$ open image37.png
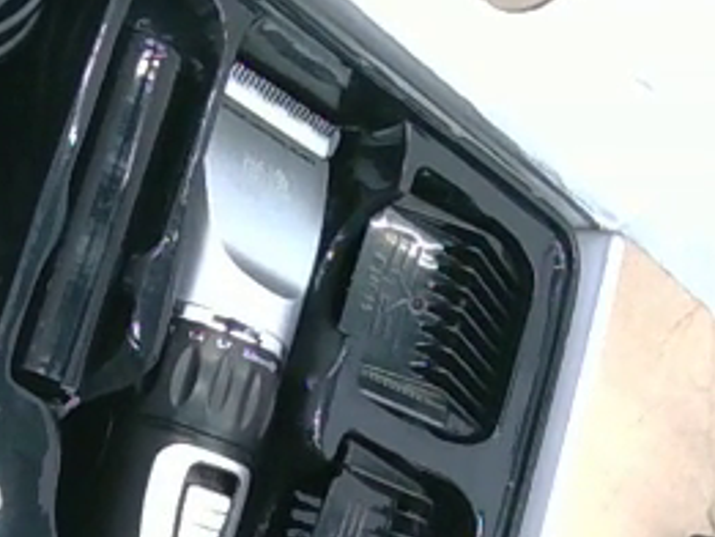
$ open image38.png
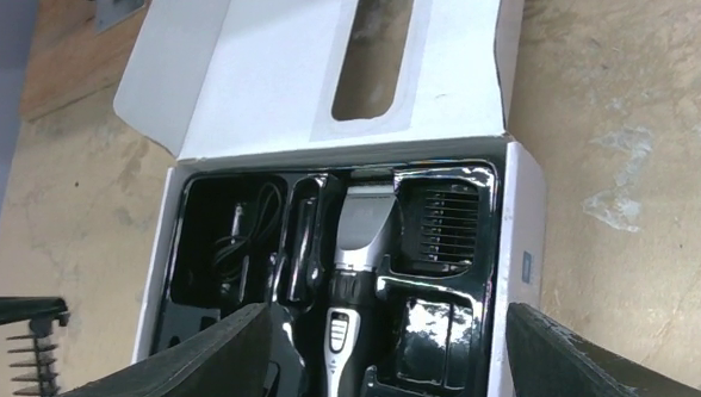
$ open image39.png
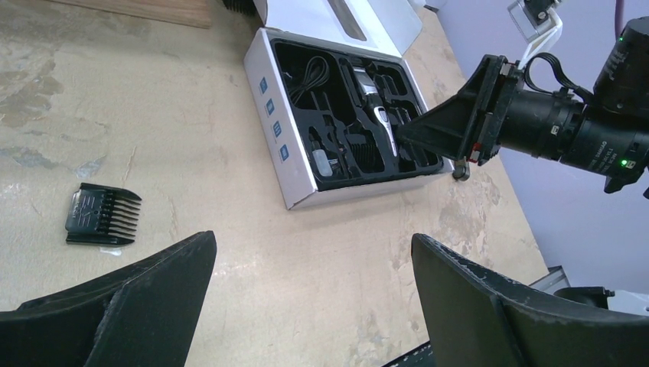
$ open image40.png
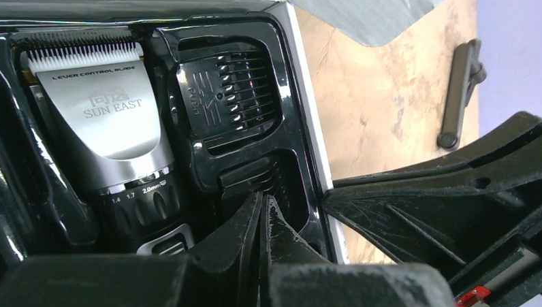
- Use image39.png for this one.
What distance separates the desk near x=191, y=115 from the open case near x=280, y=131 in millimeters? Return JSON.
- {"estimate_mm": 97}
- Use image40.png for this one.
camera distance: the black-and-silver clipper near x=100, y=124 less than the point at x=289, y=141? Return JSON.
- {"estimate": true}
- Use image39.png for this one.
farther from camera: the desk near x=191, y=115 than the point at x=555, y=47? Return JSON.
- {"estimate": false}
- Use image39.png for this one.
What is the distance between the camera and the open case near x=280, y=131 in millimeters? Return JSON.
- {"estimate_mm": 369}
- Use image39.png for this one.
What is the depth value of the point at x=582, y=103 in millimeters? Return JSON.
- {"estimate_mm": 266}
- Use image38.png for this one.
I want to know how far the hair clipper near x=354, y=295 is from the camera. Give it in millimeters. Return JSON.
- {"estimate_mm": 295}
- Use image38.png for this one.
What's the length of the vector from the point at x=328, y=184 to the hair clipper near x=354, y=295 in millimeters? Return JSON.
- {"estimate_mm": 74}
